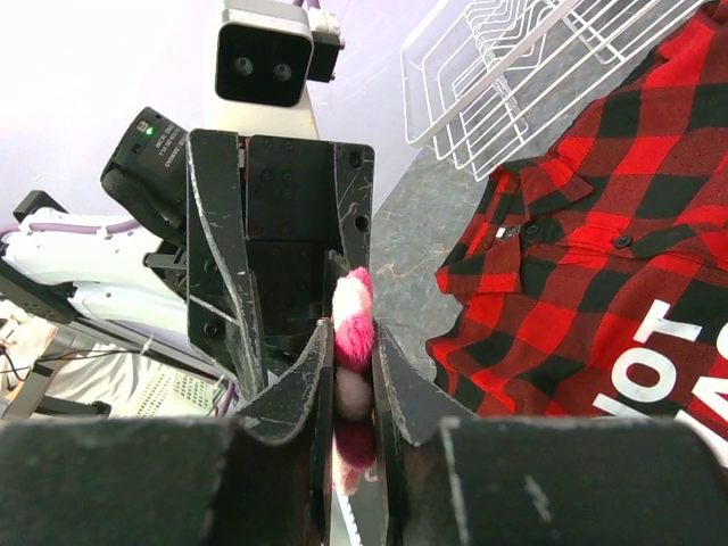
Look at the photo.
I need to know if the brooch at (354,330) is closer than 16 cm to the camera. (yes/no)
Yes.
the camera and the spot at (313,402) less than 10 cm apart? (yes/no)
Yes.
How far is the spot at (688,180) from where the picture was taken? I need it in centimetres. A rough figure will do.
32
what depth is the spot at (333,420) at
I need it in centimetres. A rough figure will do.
11
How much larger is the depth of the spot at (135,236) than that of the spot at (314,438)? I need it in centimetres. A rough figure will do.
32
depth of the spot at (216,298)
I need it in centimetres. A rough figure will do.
21
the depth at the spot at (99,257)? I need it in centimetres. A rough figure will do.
40
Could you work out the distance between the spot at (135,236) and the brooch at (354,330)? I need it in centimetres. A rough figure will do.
33
